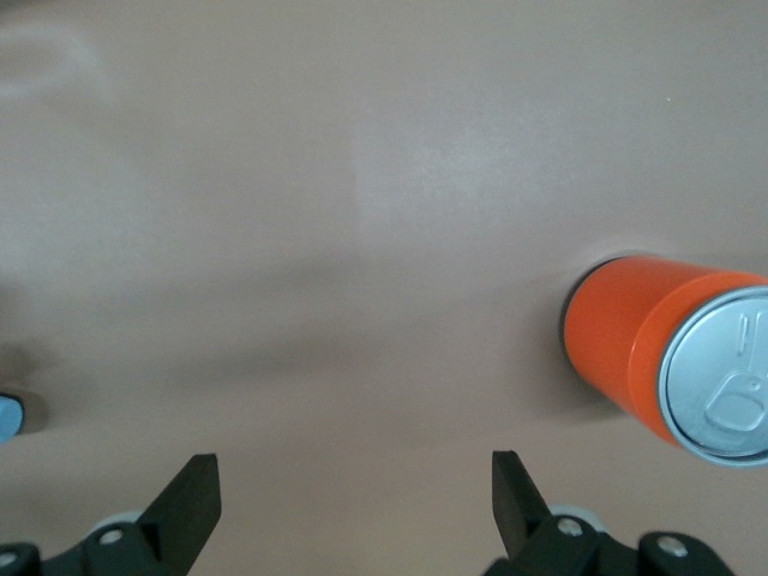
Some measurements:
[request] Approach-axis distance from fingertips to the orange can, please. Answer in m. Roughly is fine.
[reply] 0.24 m
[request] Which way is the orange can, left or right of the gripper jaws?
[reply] right
